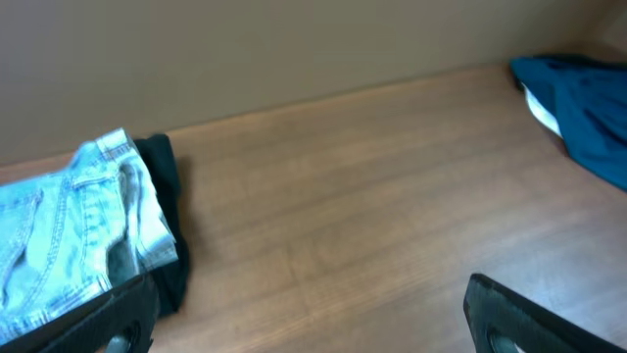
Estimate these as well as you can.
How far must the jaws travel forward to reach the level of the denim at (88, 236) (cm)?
~18.3cm

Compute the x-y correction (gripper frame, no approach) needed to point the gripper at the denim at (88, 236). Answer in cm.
left 22.3cm, down 11.8cm

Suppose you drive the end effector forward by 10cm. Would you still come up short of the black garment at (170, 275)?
yep

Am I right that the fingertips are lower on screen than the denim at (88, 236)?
yep

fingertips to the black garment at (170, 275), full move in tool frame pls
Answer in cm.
left 15.2cm, down 17.0cm, forward 18.7cm

